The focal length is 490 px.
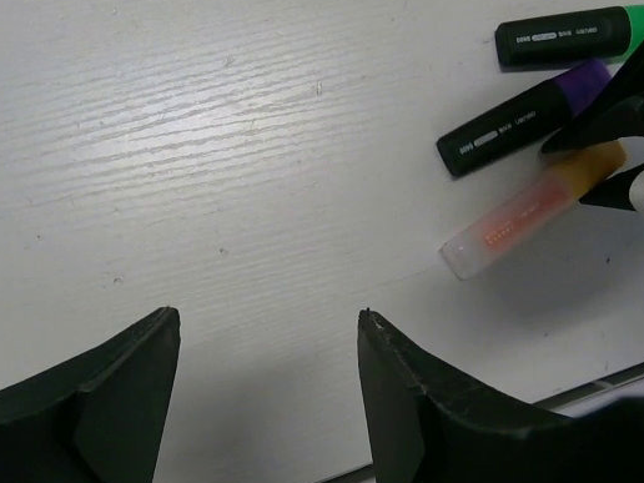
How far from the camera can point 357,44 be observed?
0.27m

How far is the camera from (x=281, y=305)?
25.3 cm

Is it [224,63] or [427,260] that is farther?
[427,260]

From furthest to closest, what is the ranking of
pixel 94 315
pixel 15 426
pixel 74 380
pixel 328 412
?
pixel 328 412
pixel 94 315
pixel 74 380
pixel 15 426

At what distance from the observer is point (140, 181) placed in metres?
0.24

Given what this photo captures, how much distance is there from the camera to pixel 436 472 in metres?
0.07

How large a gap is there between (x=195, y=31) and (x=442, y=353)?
0.703 feet

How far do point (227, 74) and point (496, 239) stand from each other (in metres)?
0.17

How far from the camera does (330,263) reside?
0.854 feet

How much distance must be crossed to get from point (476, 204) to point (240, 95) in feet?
0.47

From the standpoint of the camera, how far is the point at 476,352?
28.1 centimetres

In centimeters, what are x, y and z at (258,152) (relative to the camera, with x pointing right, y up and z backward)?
(-3.3, 4.5, -25.2)

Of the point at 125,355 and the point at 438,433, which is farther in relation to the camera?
the point at 125,355

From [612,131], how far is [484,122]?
0.06 metres

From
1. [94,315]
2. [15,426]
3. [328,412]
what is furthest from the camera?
[328,412]

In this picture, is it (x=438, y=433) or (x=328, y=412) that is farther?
(x=328, y=412)

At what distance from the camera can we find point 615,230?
305 mm

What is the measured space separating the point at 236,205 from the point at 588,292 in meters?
0.21

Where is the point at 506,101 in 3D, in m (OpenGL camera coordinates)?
(0.100, 0.076, -0.279)

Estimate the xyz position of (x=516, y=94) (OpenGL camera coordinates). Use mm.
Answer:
(109, 83, -289)

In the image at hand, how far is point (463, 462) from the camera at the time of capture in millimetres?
60

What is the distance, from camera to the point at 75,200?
0.23m

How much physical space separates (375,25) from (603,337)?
0.23m
